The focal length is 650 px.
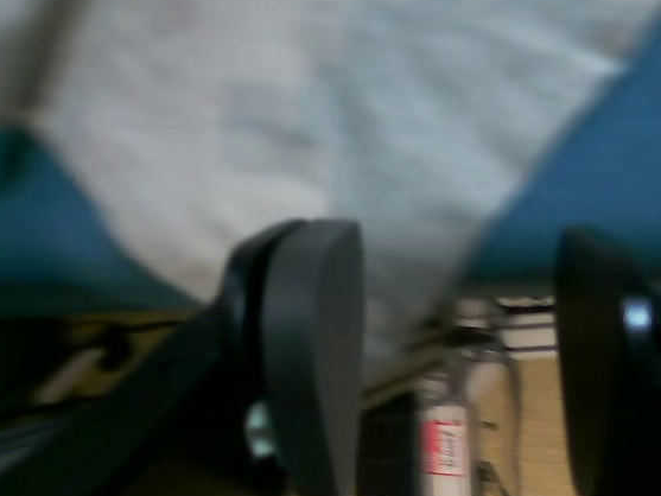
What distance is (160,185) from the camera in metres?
0.192

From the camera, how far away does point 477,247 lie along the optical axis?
14.9 centimetres

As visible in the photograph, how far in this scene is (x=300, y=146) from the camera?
16.9 centimetres

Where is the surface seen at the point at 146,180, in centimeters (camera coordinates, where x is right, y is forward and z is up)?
(-4.9, 19.4, 1.8)

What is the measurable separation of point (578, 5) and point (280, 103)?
0.075 m

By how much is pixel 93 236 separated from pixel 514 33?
13.6cm

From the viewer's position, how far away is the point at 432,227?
151 millimetres

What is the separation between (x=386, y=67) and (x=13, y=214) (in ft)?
0.447

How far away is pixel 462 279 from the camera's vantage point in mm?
153

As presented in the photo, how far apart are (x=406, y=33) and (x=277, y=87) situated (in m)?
0.037

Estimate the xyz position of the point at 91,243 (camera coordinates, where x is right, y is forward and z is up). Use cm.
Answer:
(-6.9, 21.2, 0.0)

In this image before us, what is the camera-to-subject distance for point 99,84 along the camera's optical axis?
0.664 ft

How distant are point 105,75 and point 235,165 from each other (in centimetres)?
5.1

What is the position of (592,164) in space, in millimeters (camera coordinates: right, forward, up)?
(57, 135, 18)

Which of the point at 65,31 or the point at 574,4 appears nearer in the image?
the point at 574,4

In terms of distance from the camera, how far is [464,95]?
0.489ft

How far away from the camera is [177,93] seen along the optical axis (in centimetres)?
18.9

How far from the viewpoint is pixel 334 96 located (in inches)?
6.47

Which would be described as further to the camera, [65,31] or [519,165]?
[65,31]

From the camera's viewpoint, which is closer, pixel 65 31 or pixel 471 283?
pixel 471 283

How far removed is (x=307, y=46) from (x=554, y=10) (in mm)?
61
